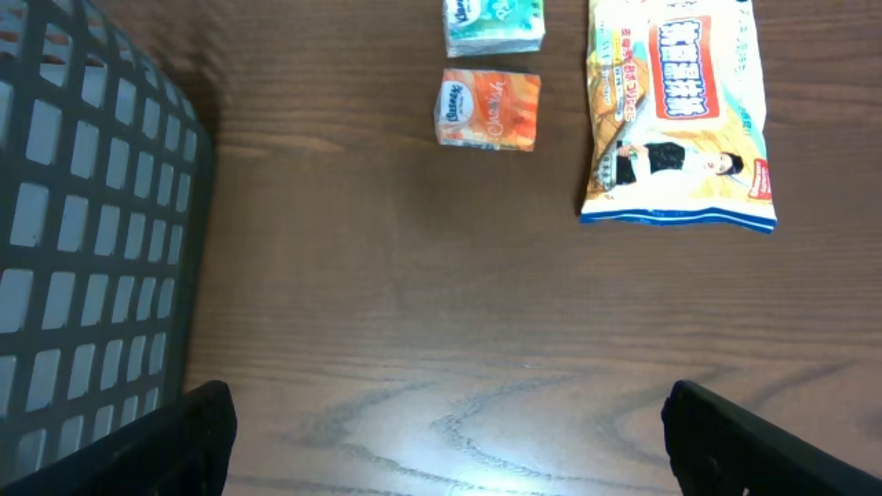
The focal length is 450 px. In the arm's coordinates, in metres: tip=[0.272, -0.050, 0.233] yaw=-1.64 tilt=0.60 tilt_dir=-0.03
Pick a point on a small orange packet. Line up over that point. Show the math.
Small orange packet: pixel (488, 98)
Spot straight below the gripper: (451, 340)
Gap right in the image ≈ 0.026 m
Gap up in the image ≈ 0.176 m
Image right, in the arm's axes = (cos(yaw), sin(yaw)) = (cos(-1.64), sin(-1.64)) = (-0.069, -0.998)
Image up, in the arm's axes = (-sin(yaw), cos(yaw)) = (0.998, -0.069)
Move = gap right · image right + gap up · image up = 0.026 · (-0.069, -0.998) + 0.176 · (0.998, -0.069) = (0.174, -0.038) m
Target = tip + move = (0.272, -0.050) + (0.174, -0.038) = (0.446, -0.088) m
Length of the move = √(0.174² + (-0.038)²) = 0.178 m
Lined up before the move (within 0.02 m)? 0.178 ≥ 0.02, so no
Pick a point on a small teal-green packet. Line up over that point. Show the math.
Small teal-green packet: pixel (491, 26)
Spot straight below the gripper: (451, 340)
Gap right in the image ≈ 0.028 m
Gap up in the image ≈ 0.232 m
Image right, in the arm's axes = (cos(yaw), sin(yaw)) = (cos(-1.64), sin(-1.64)) = (-0.069, -0.998)
Image up, in the arm's axes = (-sin(yaw), cos(yaw)) = (0.998, -0.069)
Move = gap right · image right + gap up · image up = 0.028 · (-0.069, -0.998) + 0.232 · (0.998, -0.069) = (0.230, -0.044) m
Target = tip + move = (0.272, -0.050) + (0.230, -0.044) = (0.502, -0.094) m
Length of the move = √(0.230² + (-0.044)²) = 0.234 m
Lined up before the move (within 0.02 m)? 0.234 ≥ 0.02, so no
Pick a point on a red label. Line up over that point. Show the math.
Red label: pixel (686, 102)
Spot straight below the gripper: (451, 340)
Gap right in the image ≈ 0.164 m
Gap up in the image ≈ 0.167 m
Image right, in the arm's axes = (cos(yaw), sin(yaw)) = (cos(-1.64), sin(-1.64)) = (-0.069, -0.998)
Image up, in the arm's axes = (-sin(yaw), cos(yaw)) = (0.998, -0.069)
Move = gap right · image right + gap up · image up = 0.164 · (-0.069, -0.998) + 0.167 · (0.998, -0.069) = (0.155, -0.175) m
Target = tip + move = (0.272, -0.050) + (0.155, -0.175) = (0.427, -0.225) m
Length of the move = √(0.155² + (-0.175)²) = 0.234 m
Lined up before the move (within 0.02 m)? 0.234 ≥ 0.02, so no
